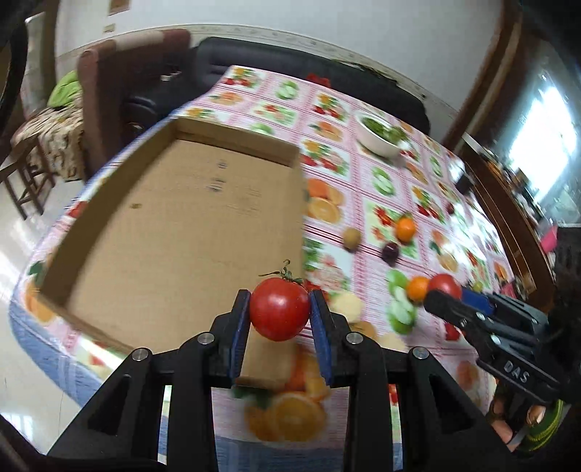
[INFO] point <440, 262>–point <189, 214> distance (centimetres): 37
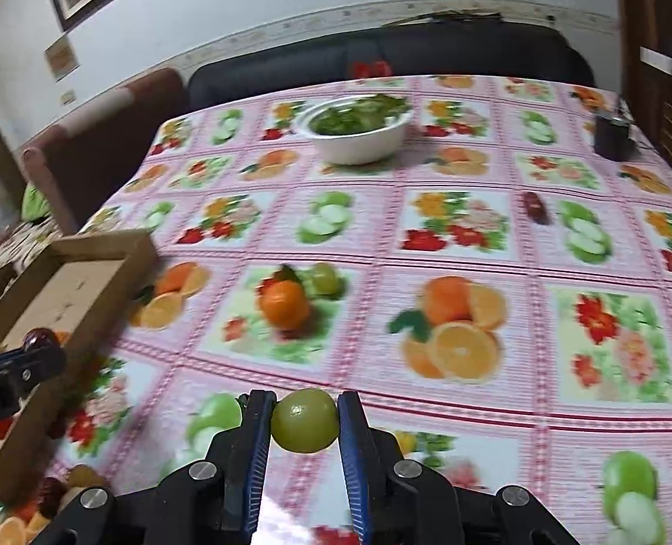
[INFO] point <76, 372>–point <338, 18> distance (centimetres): 175
